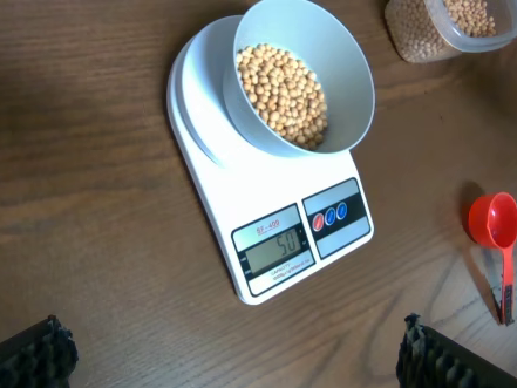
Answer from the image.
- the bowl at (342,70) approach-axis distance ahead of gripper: 26 cm
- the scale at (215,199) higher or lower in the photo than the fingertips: higher
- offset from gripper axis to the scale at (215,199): 2 cm left, 5 cm down
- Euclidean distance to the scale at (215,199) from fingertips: 20 cm
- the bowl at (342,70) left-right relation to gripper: right
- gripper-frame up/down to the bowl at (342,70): 4 cm up
